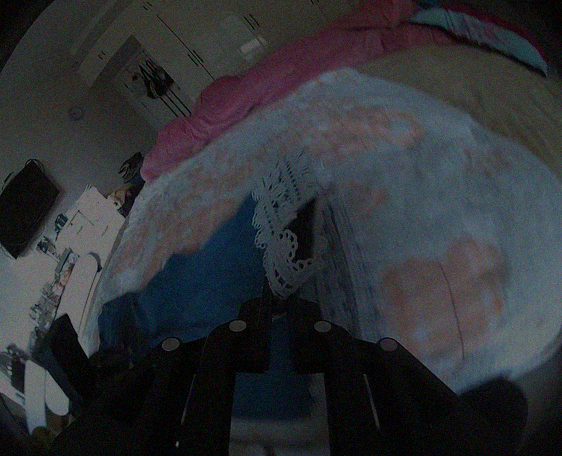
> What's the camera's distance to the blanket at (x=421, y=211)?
Roughly 16.0 centimeters
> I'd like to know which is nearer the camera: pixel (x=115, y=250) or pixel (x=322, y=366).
Pixel (x=322, y=366)
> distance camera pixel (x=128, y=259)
Roughly 51.8 centimeters
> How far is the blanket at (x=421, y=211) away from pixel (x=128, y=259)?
Roughly 67.9 centimeters
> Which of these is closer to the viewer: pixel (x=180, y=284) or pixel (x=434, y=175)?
Pixel (x=434, y=175)
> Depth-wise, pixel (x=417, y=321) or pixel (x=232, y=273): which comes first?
Pixel (x=417, y=321)
